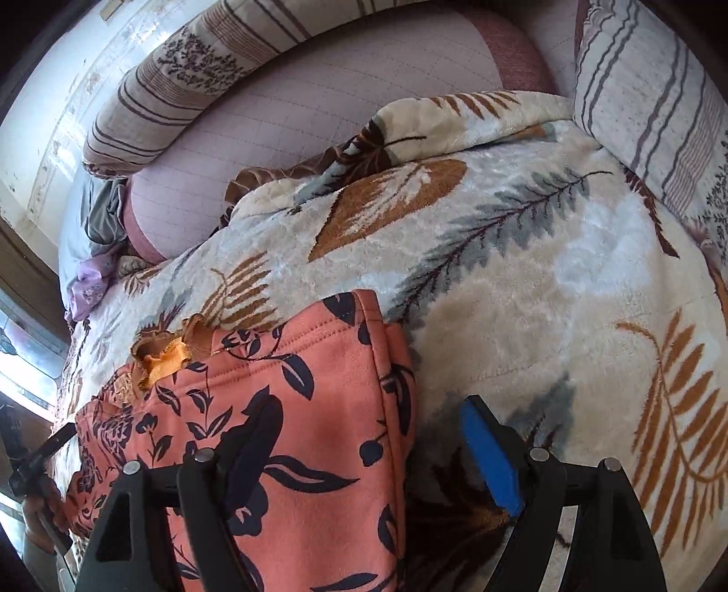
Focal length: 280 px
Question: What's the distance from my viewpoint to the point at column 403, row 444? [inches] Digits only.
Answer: 4.8

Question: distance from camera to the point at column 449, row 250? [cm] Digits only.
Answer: 18.9

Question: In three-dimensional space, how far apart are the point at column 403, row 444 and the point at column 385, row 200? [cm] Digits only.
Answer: 21.2

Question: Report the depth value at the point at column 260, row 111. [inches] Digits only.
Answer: 10.4

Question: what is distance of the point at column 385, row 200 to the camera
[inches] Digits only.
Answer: 9.7

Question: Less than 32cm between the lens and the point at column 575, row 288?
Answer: yes

